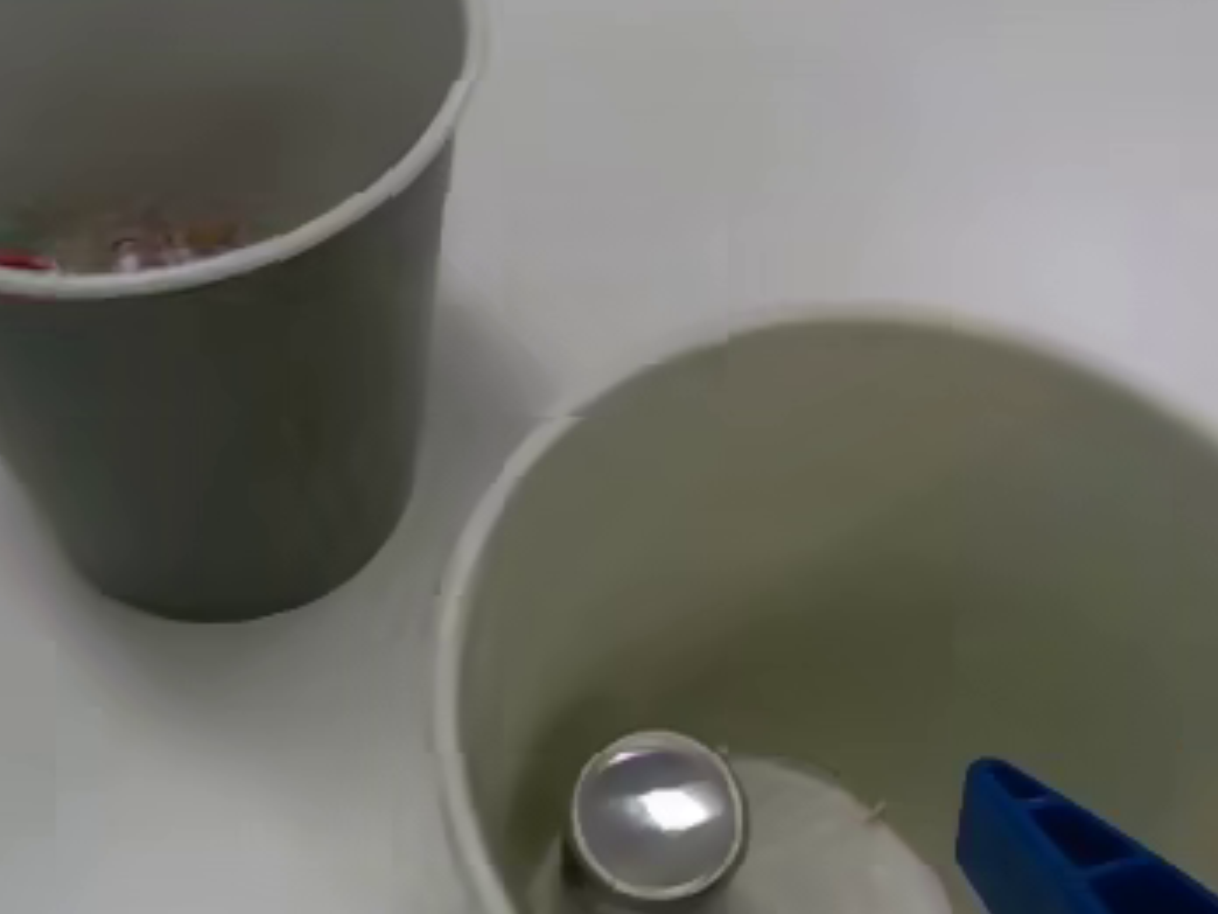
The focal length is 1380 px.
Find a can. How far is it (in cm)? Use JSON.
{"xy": [642, 849], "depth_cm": 38.0}
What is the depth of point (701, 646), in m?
0.438
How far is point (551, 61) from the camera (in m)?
0.744
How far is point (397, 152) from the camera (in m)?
0.496
